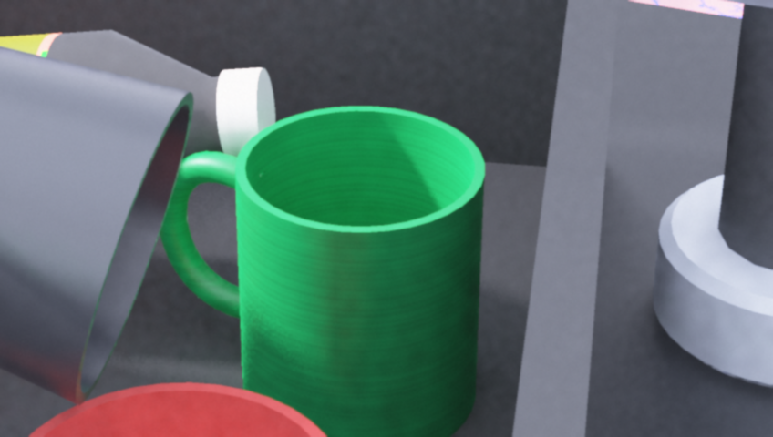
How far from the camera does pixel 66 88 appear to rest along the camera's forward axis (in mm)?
446

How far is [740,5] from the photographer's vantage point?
287.9 cm

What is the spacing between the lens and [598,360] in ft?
2.208

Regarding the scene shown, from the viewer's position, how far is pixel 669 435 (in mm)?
638

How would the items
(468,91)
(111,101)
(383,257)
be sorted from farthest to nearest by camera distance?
(468,91)
(383,257)
(111,101)

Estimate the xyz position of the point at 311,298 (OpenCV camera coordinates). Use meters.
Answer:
(-0.022, 0.024, 0.590)

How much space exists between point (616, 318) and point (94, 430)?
26.8cm

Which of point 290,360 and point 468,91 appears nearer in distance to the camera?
point 290,360

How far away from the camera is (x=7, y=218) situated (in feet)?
1.413

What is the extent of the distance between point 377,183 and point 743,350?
0.133 meters

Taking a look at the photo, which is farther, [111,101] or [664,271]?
[664,271]

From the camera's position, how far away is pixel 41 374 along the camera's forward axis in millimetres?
448

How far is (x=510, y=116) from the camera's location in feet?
2.520

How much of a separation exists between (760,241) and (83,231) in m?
0.295

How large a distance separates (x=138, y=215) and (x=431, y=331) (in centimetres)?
13.1

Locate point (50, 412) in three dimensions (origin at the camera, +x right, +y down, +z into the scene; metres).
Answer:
(-0.109, 0.063, 0.640)

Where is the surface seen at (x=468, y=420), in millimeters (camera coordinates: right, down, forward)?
(26, 65, 639)

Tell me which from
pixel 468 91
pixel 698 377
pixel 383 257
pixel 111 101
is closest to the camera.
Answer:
pixel 111 101

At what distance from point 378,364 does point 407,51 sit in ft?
0.632

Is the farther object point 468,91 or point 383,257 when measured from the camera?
point 468,91

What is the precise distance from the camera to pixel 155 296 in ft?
2.290

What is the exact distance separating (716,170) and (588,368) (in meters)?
0.415

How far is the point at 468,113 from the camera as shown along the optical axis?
2.526 ft
